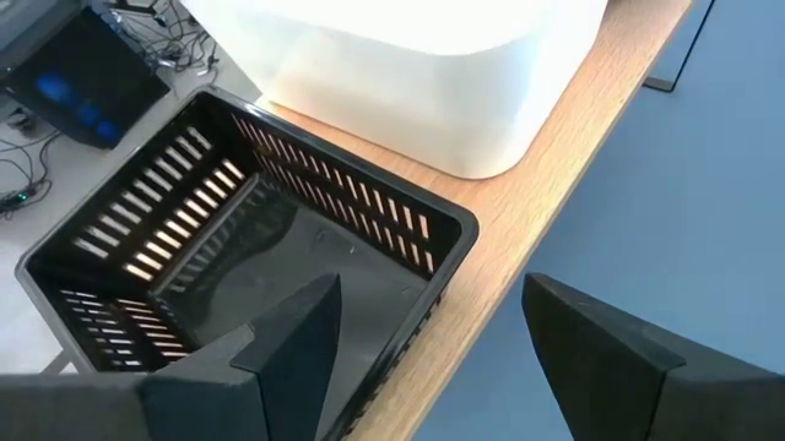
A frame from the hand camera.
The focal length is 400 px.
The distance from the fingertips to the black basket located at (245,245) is 13 cm.
